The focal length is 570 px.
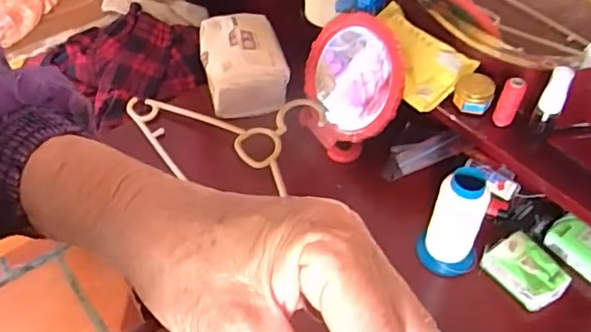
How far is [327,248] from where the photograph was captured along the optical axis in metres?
0.184

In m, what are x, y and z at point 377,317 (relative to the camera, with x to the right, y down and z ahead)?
(0.026, 0.047, 0.179)

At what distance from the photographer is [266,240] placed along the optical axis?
0.190 metres

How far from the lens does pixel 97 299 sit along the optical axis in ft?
4.191

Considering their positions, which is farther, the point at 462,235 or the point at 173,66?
the point at 173,66

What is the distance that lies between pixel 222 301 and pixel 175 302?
0.74 inches

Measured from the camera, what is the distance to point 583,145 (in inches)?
21.98

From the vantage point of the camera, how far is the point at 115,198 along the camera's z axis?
0.211 metres

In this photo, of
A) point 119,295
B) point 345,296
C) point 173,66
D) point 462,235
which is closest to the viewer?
point 345,296

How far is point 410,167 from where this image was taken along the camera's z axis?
0.674 meters

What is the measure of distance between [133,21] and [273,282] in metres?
0.857

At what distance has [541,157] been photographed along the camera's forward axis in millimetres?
571

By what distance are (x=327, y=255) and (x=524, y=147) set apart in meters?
0.458

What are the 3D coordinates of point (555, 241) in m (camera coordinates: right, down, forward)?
(0.268, 0.078, 0.593)

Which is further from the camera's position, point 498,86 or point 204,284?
point 498,86

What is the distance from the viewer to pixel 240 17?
765mm

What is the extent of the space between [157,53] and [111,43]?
0.274ft

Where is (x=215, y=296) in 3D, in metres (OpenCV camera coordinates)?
(-0.026, 0.043, 0.188)

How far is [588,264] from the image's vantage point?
579mm

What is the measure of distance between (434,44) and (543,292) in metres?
0.279

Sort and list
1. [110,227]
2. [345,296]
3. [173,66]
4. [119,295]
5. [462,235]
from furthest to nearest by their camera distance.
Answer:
[119,295], [173,66], [462,235], [110,227], [345,296]

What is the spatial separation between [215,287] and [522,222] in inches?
20.20

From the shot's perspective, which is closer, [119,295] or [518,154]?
[518,154]
